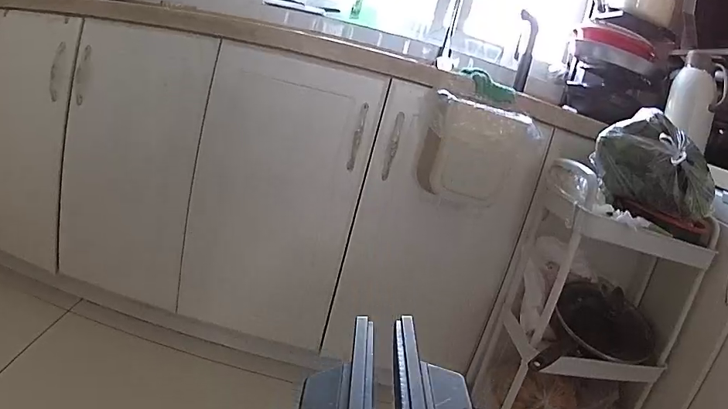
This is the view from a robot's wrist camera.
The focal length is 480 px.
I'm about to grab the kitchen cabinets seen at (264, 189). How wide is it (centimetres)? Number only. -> 36.0
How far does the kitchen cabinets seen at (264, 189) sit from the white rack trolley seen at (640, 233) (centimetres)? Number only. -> 74.9
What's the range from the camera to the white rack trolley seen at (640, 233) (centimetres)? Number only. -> 74.3
